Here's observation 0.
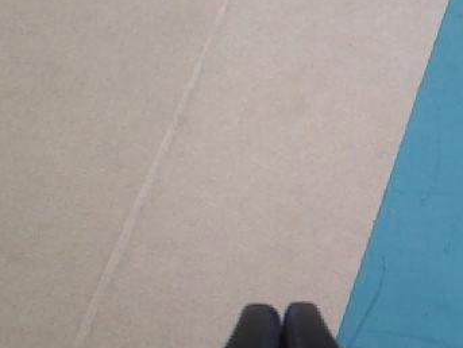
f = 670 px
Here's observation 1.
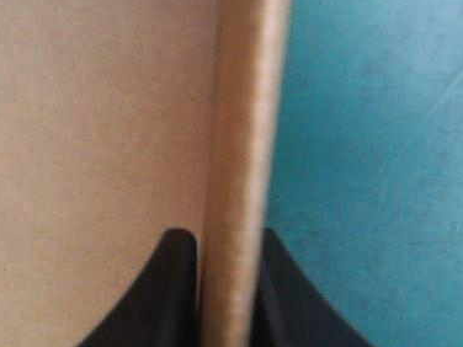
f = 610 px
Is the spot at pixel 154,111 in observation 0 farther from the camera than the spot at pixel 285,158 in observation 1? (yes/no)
yes

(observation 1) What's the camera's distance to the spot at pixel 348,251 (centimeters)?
17.5 centimetres

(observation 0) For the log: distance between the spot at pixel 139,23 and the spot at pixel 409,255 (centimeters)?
16.2 centimetres

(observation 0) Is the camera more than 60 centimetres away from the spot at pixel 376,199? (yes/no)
no

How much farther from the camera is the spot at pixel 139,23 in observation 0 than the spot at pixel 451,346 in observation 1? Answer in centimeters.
13.1 centimetres

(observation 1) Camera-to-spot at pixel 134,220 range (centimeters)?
17.4 centimetres

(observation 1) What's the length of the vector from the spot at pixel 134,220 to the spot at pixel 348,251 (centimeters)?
6.1 centimetres

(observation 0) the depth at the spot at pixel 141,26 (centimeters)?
31.1 centimetres

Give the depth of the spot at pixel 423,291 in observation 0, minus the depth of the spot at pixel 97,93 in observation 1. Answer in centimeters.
12.3 centimetres

